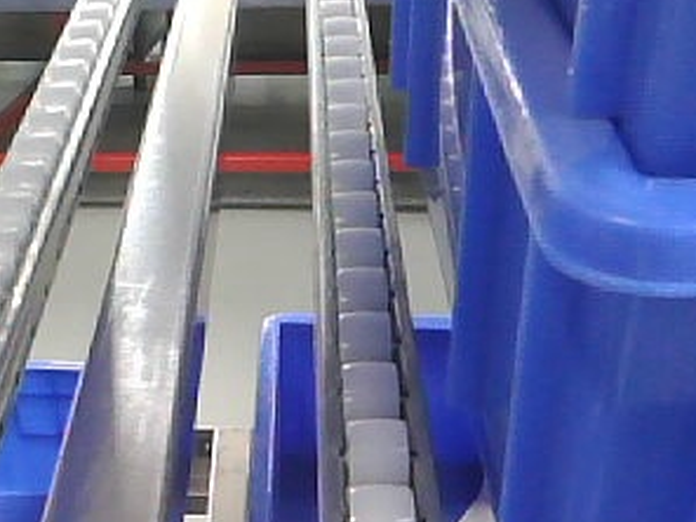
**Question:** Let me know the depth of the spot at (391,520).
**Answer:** around 38.5 cm

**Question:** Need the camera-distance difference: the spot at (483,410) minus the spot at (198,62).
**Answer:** around -28.3 cm

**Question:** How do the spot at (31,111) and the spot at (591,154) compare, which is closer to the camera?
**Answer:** the spot at (591,154)

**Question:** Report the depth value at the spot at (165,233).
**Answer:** around 50.6 cm

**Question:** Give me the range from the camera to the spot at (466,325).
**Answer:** around 44.5 cm

